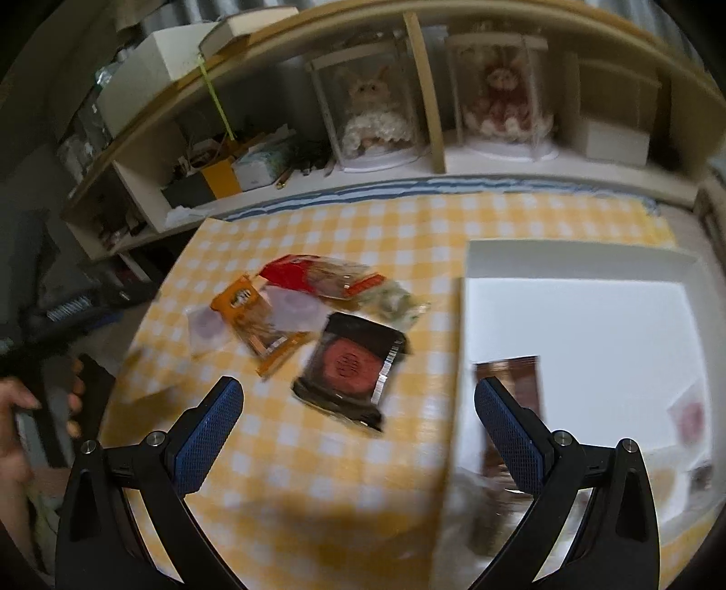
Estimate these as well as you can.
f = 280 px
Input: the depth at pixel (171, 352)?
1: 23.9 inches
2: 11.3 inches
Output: 2
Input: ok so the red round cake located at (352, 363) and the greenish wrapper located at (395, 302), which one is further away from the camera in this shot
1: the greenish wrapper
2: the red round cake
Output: 1
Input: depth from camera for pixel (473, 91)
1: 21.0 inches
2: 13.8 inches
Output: 2
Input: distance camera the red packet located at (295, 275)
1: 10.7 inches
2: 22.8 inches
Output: 1
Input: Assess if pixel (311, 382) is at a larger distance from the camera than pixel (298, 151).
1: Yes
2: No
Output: 2
